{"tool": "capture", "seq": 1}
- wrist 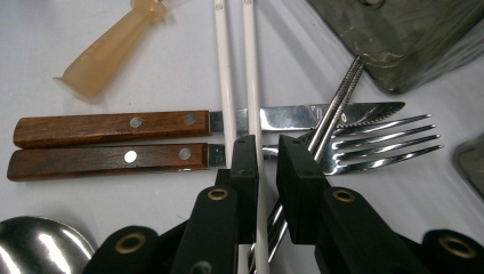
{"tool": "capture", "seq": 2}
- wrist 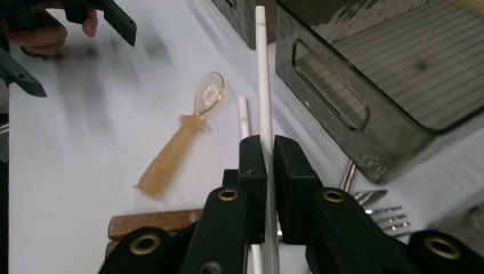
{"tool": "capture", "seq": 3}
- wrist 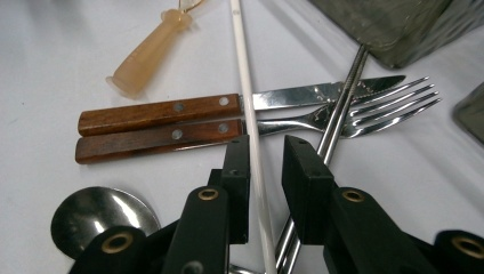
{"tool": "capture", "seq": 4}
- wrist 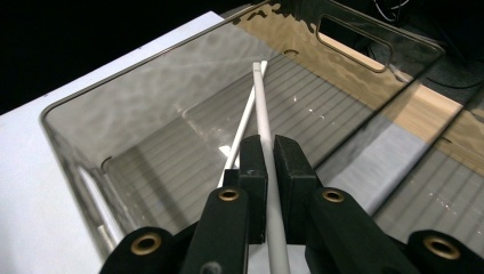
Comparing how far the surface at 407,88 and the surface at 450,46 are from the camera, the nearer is the surface at 407,88.
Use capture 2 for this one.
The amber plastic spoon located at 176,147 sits 20.7 centimetres from the camera.
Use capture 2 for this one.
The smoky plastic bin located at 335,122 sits 19.3 centimetres from the camera.
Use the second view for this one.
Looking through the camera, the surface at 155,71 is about 27.5 centimetres away.
